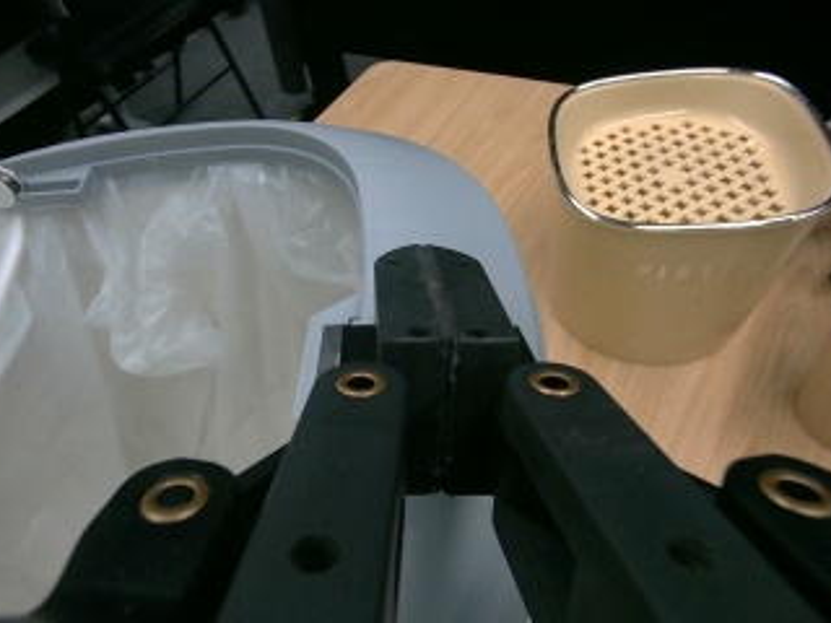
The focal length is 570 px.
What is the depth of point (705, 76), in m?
0.348
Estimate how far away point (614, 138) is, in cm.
36.9
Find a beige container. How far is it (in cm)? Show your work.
Pixel: (699, 159)
Endpoints: (698, 71), (698, 356)
Apparent span = 356 - 71 = 285 px
True span ≈ 18.0 cm
Distance from the camera = focal length · true span / apparent span = 570 · 18.0 / 285 = 36.0 cm
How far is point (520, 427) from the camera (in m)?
0.071
